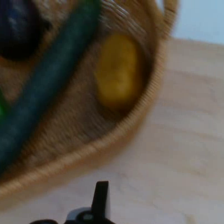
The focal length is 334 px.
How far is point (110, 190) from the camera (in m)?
0.376
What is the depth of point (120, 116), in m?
0.398
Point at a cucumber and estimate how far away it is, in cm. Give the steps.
Position in the image: (25, 116)
Opposite edges: (11, 108), (36, 125)
Size in pixels = √((36 - 11)² + (125 - 108)²) = 30 px
True size ≈ 3.2 cm
Depth = focal length · true size / size in pixels = 334 · 3.2 / 30 = 35.6 cm
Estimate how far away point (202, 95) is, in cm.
39.4
